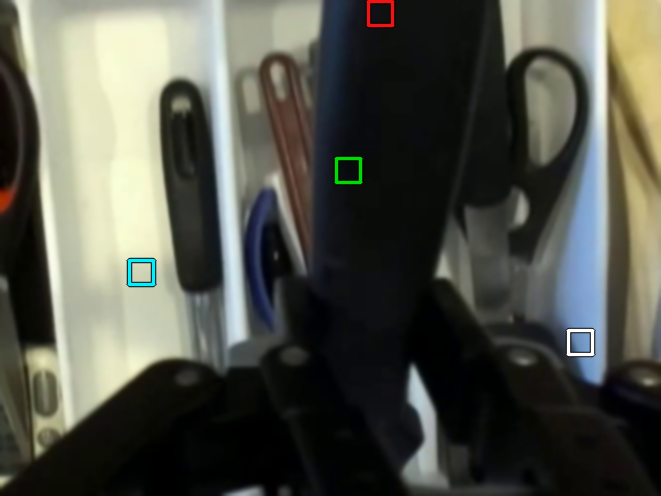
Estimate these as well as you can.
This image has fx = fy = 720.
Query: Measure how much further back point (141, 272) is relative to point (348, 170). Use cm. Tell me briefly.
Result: Behind point (348, 170), at a greater camera distance, sits point (141, 272), by 26.7 centimeters.
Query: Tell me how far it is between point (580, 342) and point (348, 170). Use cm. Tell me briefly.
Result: Measured point to point, point (580, 342) and point (348, 170) are 31.9 centimeters apart.
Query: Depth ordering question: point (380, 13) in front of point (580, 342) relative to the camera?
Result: Yes.
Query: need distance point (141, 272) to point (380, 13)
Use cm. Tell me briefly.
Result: A straight line from point (141, 272) to point (380, 13) would be 31.0 centimeters long.
